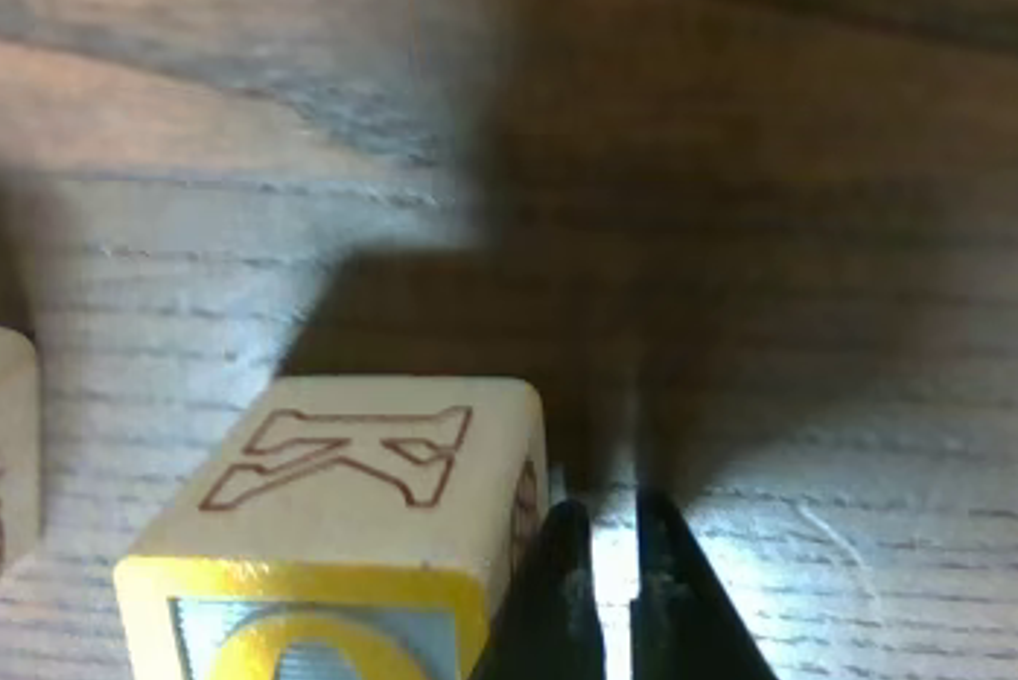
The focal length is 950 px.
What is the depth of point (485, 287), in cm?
9.5
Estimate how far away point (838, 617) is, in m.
0.103
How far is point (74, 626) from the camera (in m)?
0.114
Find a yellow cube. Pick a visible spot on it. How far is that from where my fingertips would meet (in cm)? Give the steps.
Where the fingertips would meet: at (583, 582), depth ≈ 9.5 cm
Yellow cube: at (313, 576), depth ≈ 7.6 cm
Forward = object depth - fingertip depth = 7.6 - 9.5 = -1.9 cm
Right of the fingertips ≈ -2.2 cm
Down from the fingertips ≈ -0.7 cm
Total distance = √(forward² + right² + down²) = √((-1.9)² + (-2.2)² + (-0.7)²) = 3.0 cm
